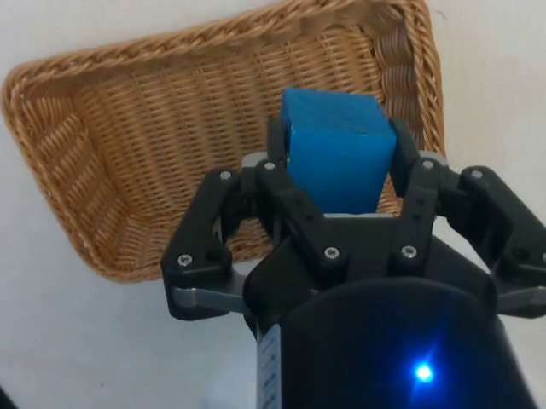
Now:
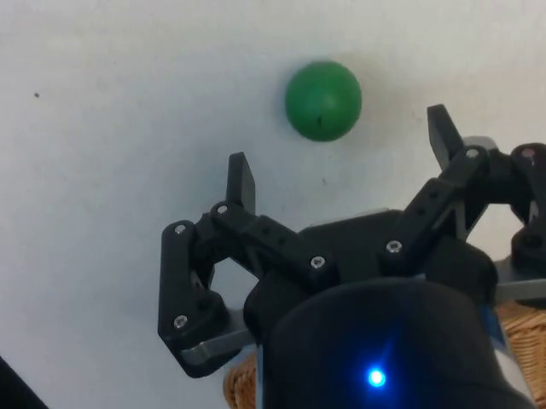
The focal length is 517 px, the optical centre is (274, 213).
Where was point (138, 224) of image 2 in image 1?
out of view
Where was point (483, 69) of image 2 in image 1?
out of view
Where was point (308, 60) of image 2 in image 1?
out of view
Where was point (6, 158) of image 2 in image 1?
out of view
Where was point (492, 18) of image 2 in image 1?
out of view
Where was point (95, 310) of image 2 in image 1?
out of view
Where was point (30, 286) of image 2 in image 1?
out of view
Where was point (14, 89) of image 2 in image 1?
out of view
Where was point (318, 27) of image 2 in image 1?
out of view
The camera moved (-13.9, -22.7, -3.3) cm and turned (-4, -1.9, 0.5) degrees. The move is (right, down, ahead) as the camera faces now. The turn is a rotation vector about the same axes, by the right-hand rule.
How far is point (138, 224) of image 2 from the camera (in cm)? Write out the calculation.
In image 1: out of view, so can't triangulate
Estimated depth ≈ 38.0 cm
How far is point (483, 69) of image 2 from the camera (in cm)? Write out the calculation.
In image 1: out of view, so can't triangulate
Estimated depth ≈ 30.1 cm
